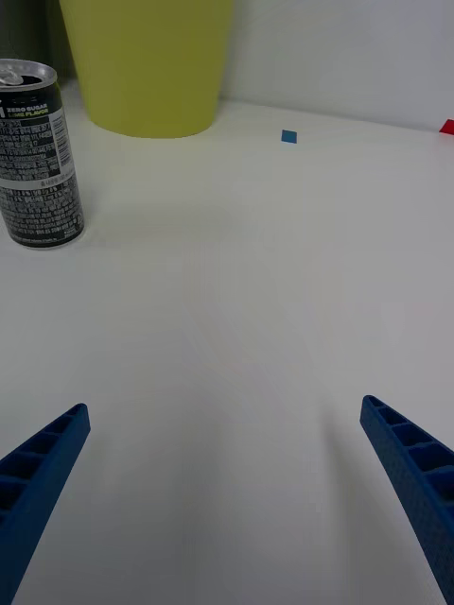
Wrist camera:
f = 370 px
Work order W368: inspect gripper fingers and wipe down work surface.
Question: From this vantage point, how far off is the spot at pixel 160,191? Write numbers in words.
Answer: Three hundred thirty-one millimetres.

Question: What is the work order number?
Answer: W368

Question: Which lies at the greater depth: the spot at pixel 196,216 or the spot at pixel 328,536?
Answer: The spot at pixel 196,216.

Question: Of the two, the can seen at 39,156 and the green bin seen at 146,62, which one is farther back?
Answer: The green bin.

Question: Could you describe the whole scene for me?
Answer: A pale, smooth surface fills most of the view, with a dark can at the left and a yellow-green container behind it. A small blue square and a red piece lie toward the back, near a light-coloured wall. Two blue ribbed gripper fingers show at the bottom left and bottom right.

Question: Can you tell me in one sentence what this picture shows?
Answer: A dark drink can and a yellow-green container stand on a white surface, with two blue gripper fingers reaching in from the lower corners.

Question: Need to know if the spot at pixel 324,475 is further from the camera than the spot at pixel 254,210.
Answer: No.

